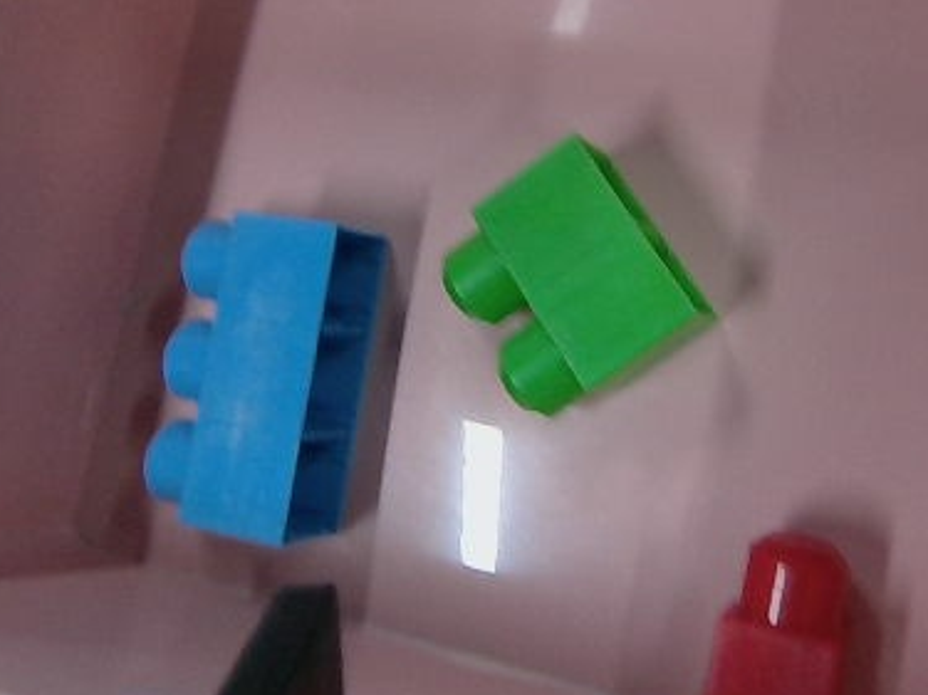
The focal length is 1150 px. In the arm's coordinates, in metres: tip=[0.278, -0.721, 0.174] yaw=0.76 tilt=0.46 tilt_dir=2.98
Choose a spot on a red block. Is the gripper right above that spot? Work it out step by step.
Red block: pixel (773, 693)
Going straight down, the gripper lands at: (817, 548)
Gap right in the image ≈ -0.013 m
Gap up in the image ≈ -0.035 m
Image right, in the arm's axes = (cos(yaw), sin(yaw)) = (cos(0.76), sin(0.76)) = (0.725, 0.689)
Image up, in the arm's axes = (-sin(yaw), cos(yaw)) = (-0.689, 0.725)
Move = gap right * image right + gap up * image up = -0.013 * (0.725, 0.689) + (-0.035) * (-0.689, 0.725) = (0.015, -0.034) m
Goal = tip + move = (0.278, -0.721) + (0.015, -0.034) = (0.293, -0.755) m
Length of the move = sqrt(0.015^2 + (-0.034)^2) = 0.037 m
Lined up (within 0.02 m)? 0.037 >= 0.02, so no
